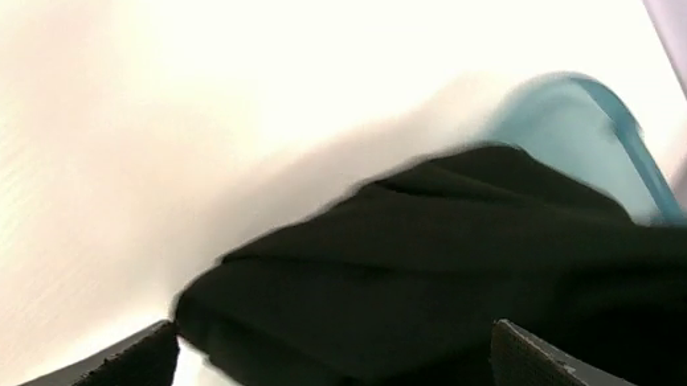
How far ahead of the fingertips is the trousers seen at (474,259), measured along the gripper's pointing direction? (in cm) About 7.1 centimeters.
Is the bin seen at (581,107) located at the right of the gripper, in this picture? Yes.
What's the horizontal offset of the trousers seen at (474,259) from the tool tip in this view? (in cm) 6.3 centimeters right.
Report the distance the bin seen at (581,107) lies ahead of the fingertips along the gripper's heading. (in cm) About 21.4 centimeters.
